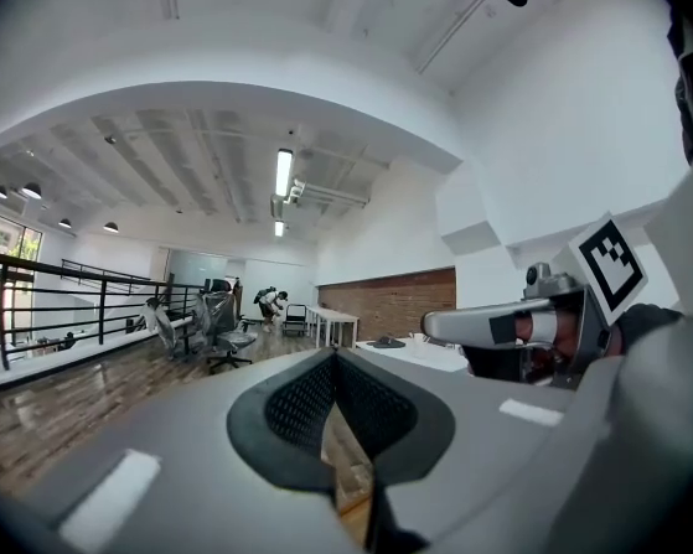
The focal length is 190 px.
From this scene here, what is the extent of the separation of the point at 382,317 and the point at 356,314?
869 mm

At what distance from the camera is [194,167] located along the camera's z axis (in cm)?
282.5

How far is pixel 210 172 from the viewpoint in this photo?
119.99 inches

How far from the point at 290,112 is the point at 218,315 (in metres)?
2.443

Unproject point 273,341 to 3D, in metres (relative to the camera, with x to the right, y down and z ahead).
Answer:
(-1.585, 1.445, 3.863)

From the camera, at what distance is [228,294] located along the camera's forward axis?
2.418 metres

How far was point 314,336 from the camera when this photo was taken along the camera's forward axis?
4.722 metres

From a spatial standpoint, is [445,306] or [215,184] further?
[215,184]

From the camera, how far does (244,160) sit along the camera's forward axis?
2.728 meters

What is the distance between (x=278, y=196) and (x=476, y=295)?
3225mm

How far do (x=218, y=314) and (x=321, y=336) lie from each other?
279.9cm

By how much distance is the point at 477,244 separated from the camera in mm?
1168

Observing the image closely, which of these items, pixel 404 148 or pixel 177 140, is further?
pixel 177 140

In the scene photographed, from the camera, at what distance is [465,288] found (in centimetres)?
129.2

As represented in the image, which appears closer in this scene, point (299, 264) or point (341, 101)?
point (341, 101)

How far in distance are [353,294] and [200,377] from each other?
2.797m

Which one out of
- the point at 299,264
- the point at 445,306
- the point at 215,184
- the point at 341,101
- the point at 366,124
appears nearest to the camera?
the point at 341,101

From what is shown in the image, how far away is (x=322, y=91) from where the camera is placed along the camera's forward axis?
0.737 metres

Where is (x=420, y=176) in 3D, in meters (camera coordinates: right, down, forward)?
(0.841, -1.095, 1.837)

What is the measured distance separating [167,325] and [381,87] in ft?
11.245

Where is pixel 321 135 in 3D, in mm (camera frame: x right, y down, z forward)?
(-326, -1986, 2193)

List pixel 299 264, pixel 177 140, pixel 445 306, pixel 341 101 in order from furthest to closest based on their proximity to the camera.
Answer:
1. pixel 299 264
2. pixel 177 140
3. pixel 445 306
4. pixel 341 101

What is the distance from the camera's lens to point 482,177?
1.058 m
